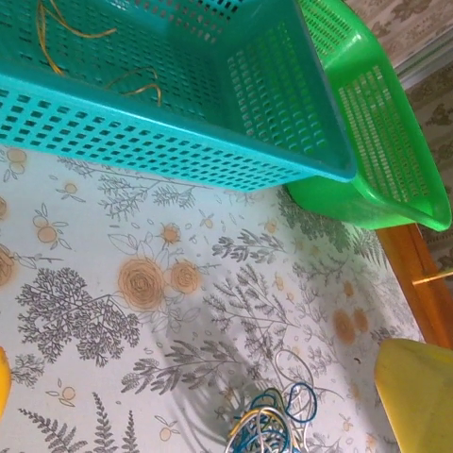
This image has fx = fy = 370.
Would the gripper have to move left or right to meet the teal basket at column 247, row 120? Right.
How much more forward travel do the fingers need to be level with the teal basket at column 247, row 120? ~36.1 centimeters.
